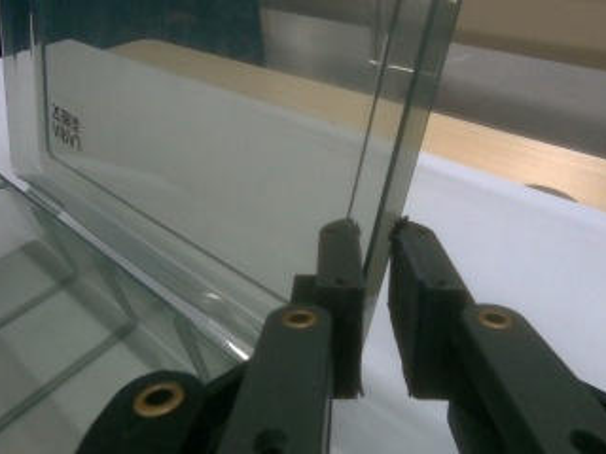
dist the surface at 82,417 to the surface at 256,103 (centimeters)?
12.5 cm
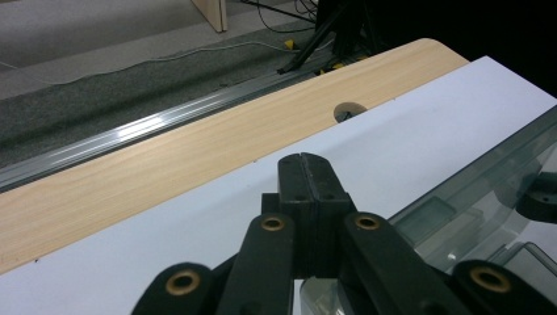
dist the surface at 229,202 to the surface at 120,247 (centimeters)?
9.8 cm
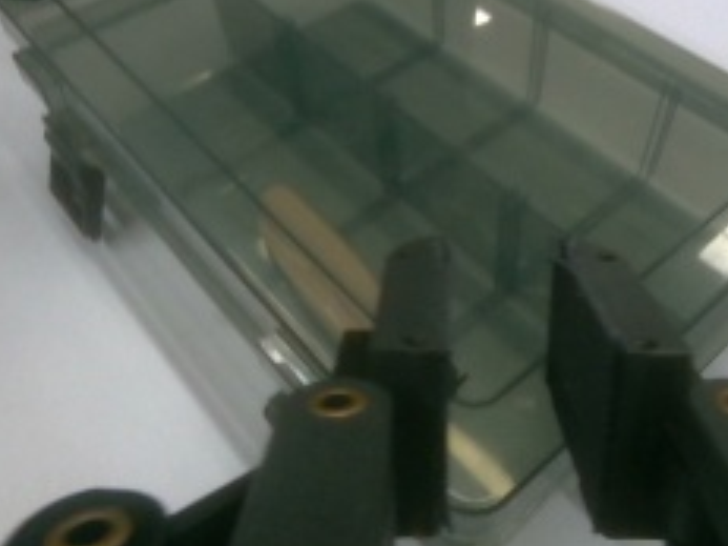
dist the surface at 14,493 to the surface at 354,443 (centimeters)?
14.0 cm
